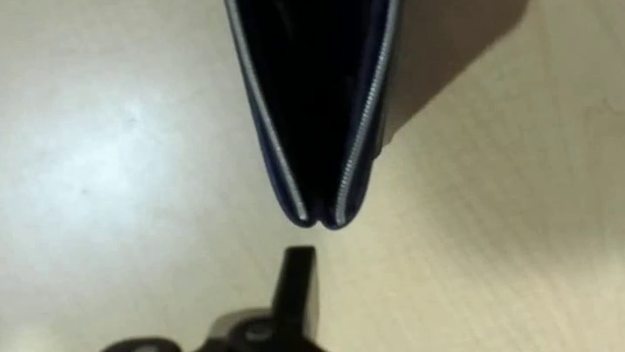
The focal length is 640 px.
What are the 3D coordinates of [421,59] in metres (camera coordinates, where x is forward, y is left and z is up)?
(0.317, -0.054, 0.058)

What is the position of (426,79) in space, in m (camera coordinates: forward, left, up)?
(0.321, -0.057, 0.049)

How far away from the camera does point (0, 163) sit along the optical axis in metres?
0.367

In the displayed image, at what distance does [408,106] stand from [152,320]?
201 millimetres

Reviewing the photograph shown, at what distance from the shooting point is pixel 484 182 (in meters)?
0.337

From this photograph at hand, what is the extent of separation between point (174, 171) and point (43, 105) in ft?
0.241

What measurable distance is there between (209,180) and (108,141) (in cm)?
5.6

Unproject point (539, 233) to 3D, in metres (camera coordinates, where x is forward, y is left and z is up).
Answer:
(0.344, -0.125, -0.032)

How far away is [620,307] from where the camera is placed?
354mm

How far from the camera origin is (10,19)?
33.6 cm

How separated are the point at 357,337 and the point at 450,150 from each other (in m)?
0.129

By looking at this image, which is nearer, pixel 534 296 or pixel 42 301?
pixel 534 296

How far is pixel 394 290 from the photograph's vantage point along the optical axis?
0.367 m

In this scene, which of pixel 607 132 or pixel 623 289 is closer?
pixel 607 132

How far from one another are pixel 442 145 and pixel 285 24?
0.137m

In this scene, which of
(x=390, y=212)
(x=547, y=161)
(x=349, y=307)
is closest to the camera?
(x=547, y=161)

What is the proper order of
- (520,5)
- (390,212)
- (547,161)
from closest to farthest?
(520,5) → (547,161) → (390,212)

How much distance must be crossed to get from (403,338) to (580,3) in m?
0.210

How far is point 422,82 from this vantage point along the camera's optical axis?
32.2 cm

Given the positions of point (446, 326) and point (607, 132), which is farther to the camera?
point (446, 326)

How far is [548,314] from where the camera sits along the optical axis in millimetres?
360

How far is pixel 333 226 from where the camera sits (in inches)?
8.60

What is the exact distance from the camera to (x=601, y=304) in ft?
1.164
